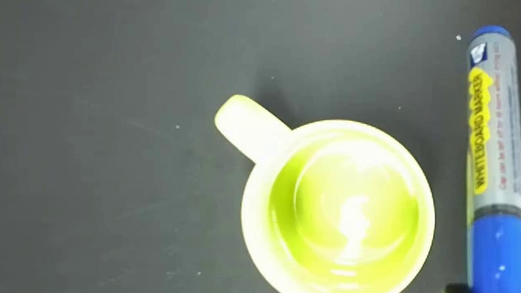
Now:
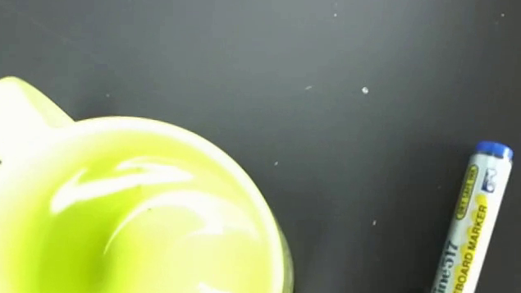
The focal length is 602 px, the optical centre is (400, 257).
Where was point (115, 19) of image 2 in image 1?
[266, 17]
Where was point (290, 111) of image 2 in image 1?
[404, 65]
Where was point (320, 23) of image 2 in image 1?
out of view
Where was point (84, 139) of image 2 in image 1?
[303, 141]
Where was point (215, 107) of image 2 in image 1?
[349, 73]
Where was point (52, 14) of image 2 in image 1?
[223, 23]
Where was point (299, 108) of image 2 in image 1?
[410, 62]
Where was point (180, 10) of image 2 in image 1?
[311, 0]
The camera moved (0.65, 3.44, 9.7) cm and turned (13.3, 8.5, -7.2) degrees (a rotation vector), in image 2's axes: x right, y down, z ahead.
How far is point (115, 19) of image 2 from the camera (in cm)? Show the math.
In image 1: (266, 17)
Lens distortion: small
Without the rotation = (266, 17) rotated by (-13.3, -8.5, 7.2) degrees = (203, 142)
Parallax in y = 142 - 19 = 123 px
Pixels from centre = 142 - 257 = -115 px
Depth = (focal length × move down - pixels from centre × move ahead) / parallax = (602 × 3.44 - (-115) × 9.7) / 123 = (2070.88 - (-1115.5)) / 123 = 3186.38 / 123 = 25.9 cm
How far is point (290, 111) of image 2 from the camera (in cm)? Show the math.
In image 1: (404, 65)
Lens distortion: small
Without the rotation = (404, 65) rotated by (-13.3, -8.5, 7.2) degrees = (330, 206)
Parallax in y = 206 - 111 = 95 px
Pixels from centre = 206 - 257 = -51 px
Depth = (focal length × move down - pixels from centre × move ahead) / parallax = (602 × 3.44 - (-51) × 9.7) / 95 = (2070.88 - (-494.7)) / 95 = 2565.58 / 95 = 27.0 cm
